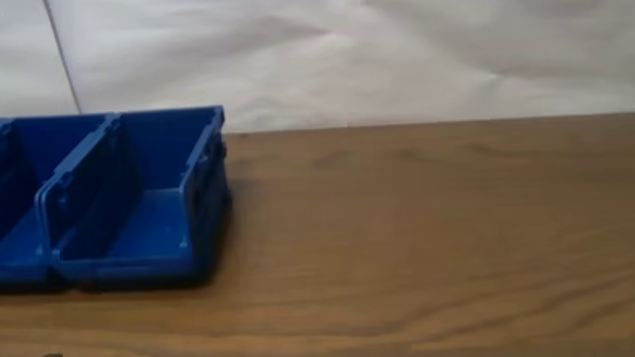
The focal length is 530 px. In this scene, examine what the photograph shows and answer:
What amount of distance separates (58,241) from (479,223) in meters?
0.32

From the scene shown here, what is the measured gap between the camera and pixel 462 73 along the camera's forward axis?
589 millimetres

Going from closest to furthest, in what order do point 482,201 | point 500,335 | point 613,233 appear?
point 500,335 → point 613,233 → point 482,201

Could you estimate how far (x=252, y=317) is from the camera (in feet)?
1.16

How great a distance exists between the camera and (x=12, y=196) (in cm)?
47.2

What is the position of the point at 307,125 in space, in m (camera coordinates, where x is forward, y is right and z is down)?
(0.625, -0.011, -0.062)

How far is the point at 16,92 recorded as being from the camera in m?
0.61

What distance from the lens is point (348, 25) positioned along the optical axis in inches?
22.29

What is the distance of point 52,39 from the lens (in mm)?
576

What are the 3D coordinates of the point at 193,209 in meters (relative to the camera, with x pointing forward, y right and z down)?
(0.376, -0.088, 0.022)

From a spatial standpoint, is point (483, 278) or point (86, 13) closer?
point (483, 278)

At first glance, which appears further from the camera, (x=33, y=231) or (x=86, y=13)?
(x=86, y=13)

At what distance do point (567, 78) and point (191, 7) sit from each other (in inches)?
16.43

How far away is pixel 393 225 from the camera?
43.8 cm

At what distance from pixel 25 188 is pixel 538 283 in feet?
1.46

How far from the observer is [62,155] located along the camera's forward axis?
499 mm

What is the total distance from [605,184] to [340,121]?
0.942 feet
